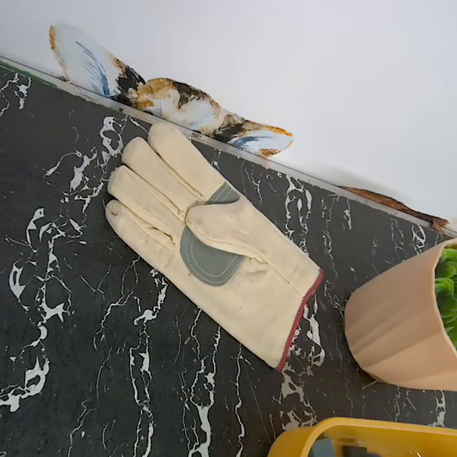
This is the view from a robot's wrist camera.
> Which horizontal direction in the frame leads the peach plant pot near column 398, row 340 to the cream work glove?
Left.
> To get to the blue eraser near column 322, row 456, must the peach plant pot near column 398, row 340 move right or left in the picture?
Left.
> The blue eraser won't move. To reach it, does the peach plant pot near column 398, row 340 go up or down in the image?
Down.
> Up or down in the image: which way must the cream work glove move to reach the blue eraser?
Down.
